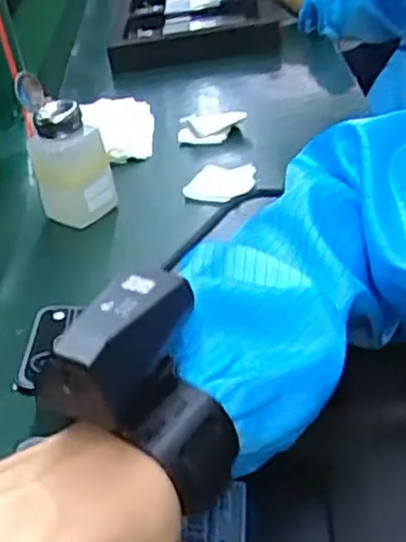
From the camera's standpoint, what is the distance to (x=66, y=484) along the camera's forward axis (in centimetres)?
24.5

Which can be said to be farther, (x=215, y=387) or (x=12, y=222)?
(x=12, y=222)

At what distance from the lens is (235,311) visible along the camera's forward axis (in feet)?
1.004

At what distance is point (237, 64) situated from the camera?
2.888 feet

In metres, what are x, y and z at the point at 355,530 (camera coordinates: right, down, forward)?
(0.072, 0.122, 0.352)

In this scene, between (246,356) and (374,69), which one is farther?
(374,69)

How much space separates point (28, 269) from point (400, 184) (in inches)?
13.56

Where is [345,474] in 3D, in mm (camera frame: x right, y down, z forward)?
(72, 103, 378)

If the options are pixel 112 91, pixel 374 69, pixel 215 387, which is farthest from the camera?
pixel 374 69

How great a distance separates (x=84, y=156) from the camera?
2.018 ft

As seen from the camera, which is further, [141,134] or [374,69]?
[374,69]

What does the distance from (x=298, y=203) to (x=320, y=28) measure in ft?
1.947

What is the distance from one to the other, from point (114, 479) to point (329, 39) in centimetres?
74.8

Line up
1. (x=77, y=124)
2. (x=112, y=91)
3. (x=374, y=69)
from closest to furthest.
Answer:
(x=77, y=124) → (x=112, y=91) → (x=374, y=69)

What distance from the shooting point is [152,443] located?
0.268 meters

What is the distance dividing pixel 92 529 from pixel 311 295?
13.4 cm

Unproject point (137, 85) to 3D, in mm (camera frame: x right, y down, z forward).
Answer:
(-75, -210, 840)

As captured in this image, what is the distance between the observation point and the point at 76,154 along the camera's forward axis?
61.2 centimetres

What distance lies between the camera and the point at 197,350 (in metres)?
0.300

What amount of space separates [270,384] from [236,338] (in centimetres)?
2.4

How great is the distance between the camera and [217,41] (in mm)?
920

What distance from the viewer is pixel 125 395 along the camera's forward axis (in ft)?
0.846
